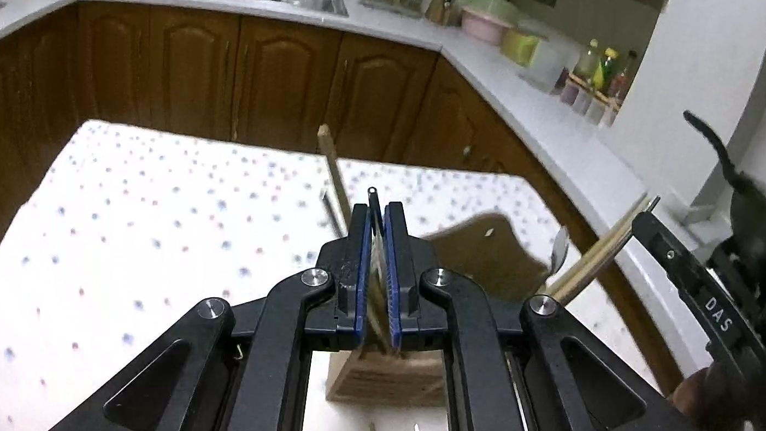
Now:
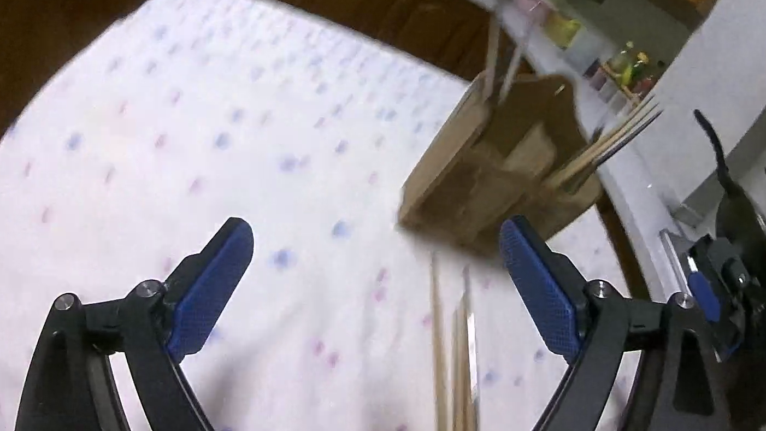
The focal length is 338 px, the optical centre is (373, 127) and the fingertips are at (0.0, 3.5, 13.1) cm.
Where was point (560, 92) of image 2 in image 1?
[491, 233]
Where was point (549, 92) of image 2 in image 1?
[478, 234]
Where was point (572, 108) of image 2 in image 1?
[512, 245]
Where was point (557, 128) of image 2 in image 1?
[496, 269]
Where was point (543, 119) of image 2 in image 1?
[473, 268]
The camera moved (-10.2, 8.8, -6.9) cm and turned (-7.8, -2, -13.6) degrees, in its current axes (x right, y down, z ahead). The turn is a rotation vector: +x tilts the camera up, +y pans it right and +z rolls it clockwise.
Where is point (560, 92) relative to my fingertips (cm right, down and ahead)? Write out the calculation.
Match in image 1: (491, 233)
Lens distortion: too large to triangulate
Estimated depth ≈ 26.9 cm
Right of the camera ≈ 16.8 cm
Down from the camera ≈ -3.2 cm
From the fingertips = (right, down, depth) - fingertips = (16.8, -3.2, 26.9) - (0.0, 3.5, 13.1) = (16.8, -6.7, 13.8) cm
Between the fingers? no
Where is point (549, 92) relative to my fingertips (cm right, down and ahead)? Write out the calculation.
Match in image 1: (478, 234)
Lens distortion: too large to triangulate
Estimated depth ≈ 27.0 cm
Right of the camera ≈ 15.7 cm
Down from the camera ≈ -3.2 cm
From the fingertips = (right, down, depth) - fingertips = (15.7, -3.2, 27.0) - (0.0, 3.5, 13.1) = (15.7, -6.7, 13.9) cm
Between the fingers? no
